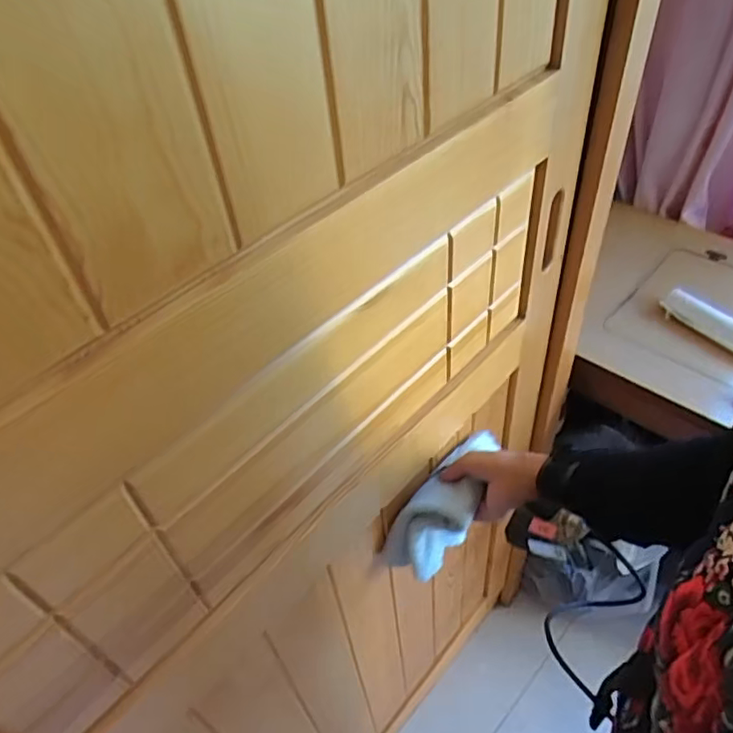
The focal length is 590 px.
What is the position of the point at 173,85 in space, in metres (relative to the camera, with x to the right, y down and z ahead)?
(-0.085, -0.124, 0.263)

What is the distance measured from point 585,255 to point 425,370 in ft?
0.980

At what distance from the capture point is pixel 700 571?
264 millimetres

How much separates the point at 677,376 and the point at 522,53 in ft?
1.854

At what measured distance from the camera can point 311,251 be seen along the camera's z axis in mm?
364

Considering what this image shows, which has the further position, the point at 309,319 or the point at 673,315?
the point at 673,315

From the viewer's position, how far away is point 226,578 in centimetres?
46.8

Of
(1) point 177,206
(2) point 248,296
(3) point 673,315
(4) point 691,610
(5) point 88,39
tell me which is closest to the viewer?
(5) point 88,39

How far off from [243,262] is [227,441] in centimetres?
12.5

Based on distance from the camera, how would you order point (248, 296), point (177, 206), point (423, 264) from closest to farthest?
point (177, 206) < point (248, 296) < point (423, 264)

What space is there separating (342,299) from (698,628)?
276 mm

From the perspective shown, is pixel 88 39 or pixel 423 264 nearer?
pixel 88 39

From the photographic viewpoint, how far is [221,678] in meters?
0.534

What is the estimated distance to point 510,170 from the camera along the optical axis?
51.9 cm

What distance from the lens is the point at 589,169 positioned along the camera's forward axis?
24.56 inches

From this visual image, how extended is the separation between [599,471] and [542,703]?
93.2cm

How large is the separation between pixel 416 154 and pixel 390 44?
76 millimetres

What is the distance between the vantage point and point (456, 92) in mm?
412

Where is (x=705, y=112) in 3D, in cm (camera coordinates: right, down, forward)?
(55.4, -41.5, 97.2)

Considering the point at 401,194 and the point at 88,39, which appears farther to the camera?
the point at 401,194

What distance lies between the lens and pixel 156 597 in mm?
407

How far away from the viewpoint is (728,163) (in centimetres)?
103.3

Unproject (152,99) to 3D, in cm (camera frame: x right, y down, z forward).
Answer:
(-9.3, -11.6, 25.8)
